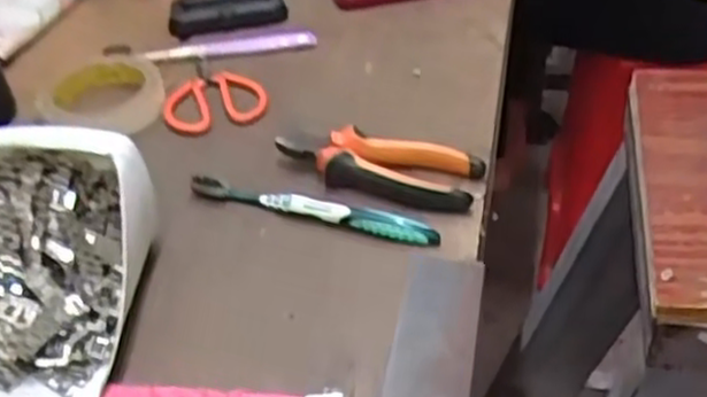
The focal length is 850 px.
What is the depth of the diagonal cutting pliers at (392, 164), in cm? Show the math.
Opposite edges: (275, 138), (481, 179)
Real size across the line of sight ~ 15.2 cm
Apparent size = sqrt((481 - 275)**2 + (179 - 138)**2) = 210 px
Depth = focal length * real size / apparent size = 850 * 15.2 / 210 = 61.5 cm
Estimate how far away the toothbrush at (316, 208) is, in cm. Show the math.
Opposite edges: (191, 183), (441, 238)
Real size across the line of sight ~ 17.8 cm
Apparent size = sqrt((441 - 191)**2 + (238 - 183)**2) = 256 px
Depth = focal length * real size / apparent size = 850 * 17.8 / 256 = 59.1 cm
